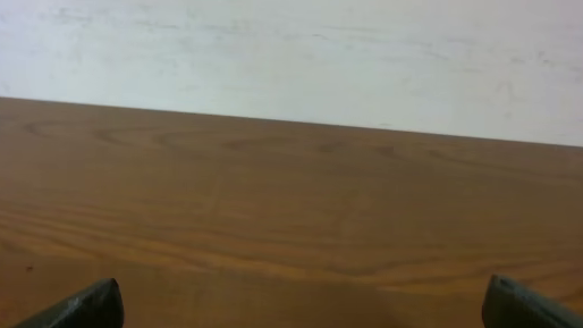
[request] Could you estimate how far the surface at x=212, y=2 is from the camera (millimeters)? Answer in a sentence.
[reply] The camera sees the surface at x=212, y=2 at a depth of 548 mm.
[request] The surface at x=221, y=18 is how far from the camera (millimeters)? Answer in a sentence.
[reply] The range from the camera to the surface at x=221, y=18 is 558 mm.
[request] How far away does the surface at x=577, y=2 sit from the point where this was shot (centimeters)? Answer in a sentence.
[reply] The camera is separated from the surface at x=577, y=2 by 49.3 cm.
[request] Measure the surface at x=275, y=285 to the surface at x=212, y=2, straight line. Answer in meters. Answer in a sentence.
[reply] The vector from the surface at x=275, y=285 to the surface at x=212, y=2 has a length of 0.426 m.
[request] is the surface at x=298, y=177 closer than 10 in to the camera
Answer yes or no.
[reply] no
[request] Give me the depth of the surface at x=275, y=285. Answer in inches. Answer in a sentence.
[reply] From the viewpoint of this photo, the surface at x=275, y=285 is 12.4 in away.
